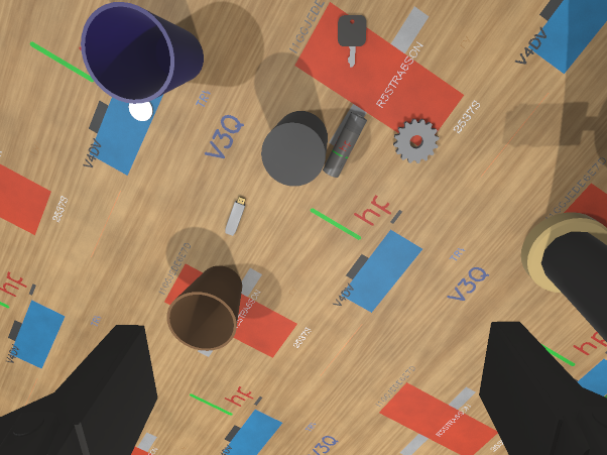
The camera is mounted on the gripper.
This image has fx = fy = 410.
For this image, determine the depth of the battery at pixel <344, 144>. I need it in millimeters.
401 mm.
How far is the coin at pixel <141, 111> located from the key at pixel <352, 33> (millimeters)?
225 mm.
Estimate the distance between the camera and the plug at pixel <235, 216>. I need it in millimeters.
454 mm.
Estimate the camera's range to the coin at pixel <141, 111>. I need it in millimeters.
421 mm.
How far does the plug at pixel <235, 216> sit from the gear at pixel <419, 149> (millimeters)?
210 mm.
